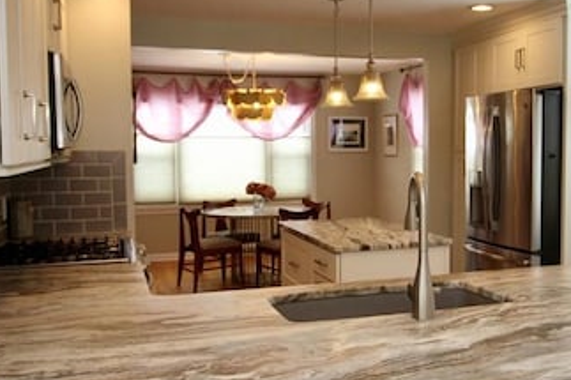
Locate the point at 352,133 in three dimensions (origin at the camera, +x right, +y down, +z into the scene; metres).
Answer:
(0.89, -0.74, 9.38)

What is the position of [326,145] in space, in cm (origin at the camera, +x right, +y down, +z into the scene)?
(54, -57, 934)

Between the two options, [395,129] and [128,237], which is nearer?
[128,237]

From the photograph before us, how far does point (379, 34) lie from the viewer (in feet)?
18.3

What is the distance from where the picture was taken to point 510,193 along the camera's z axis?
462 centimetres

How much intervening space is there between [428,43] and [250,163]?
3.89 m

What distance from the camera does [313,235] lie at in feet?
13.6

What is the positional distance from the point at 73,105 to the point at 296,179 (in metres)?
6.17

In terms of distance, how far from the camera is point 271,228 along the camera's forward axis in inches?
301

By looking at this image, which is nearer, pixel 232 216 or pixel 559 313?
pixel 559 313

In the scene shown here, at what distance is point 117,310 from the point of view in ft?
6.93

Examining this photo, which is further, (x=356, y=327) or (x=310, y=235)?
(x=310, y=235)

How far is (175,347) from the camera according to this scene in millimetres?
1687

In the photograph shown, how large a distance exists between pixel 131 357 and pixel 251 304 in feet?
1.81

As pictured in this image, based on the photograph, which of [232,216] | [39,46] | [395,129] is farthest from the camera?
[395,129]

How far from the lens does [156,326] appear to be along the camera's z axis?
1.89 m

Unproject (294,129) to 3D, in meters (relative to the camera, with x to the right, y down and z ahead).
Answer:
(0.13, -0.76, 9.17)

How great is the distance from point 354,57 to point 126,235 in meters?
2.46

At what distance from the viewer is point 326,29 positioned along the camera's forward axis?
5502mm

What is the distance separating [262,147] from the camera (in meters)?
9.19

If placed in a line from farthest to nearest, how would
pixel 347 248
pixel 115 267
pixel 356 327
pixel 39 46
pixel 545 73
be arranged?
pixel 545 73 > pixel 347 248 > pixel 115 267 > pixel 39 46 > pixel 356 327

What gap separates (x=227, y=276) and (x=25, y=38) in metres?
5.92

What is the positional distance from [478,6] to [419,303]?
331 centimetres
